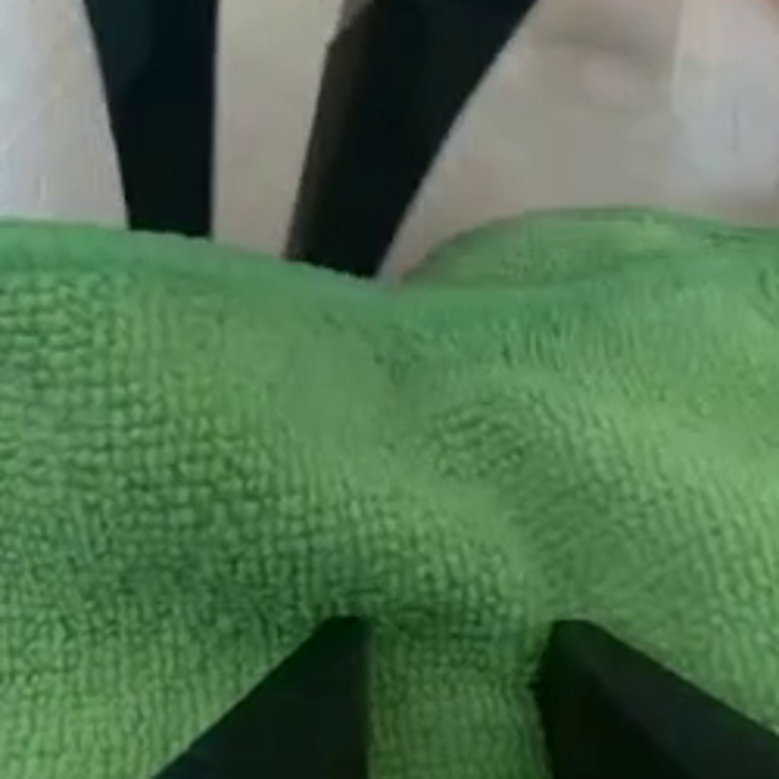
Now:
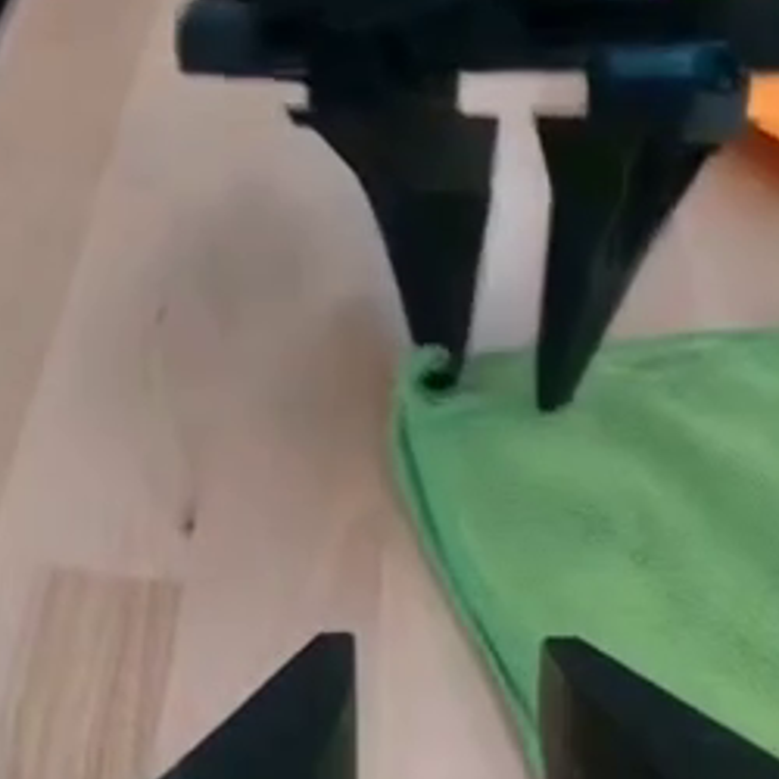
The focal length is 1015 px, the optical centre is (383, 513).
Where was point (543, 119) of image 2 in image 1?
moved
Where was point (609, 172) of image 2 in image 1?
moved
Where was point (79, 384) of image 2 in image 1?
out of view
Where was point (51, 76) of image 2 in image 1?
out of view
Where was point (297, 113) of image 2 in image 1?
out of view
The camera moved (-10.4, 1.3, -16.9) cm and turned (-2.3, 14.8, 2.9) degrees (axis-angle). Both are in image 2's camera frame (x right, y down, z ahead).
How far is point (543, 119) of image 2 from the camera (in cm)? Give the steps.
Match in image 1: it moved, so can't triangulate
Depth by eye: about 21.2 cm
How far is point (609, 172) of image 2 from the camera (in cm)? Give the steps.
Match in image 1: it moved, so can't triangulate
Depth by eye: about 21.3 cm
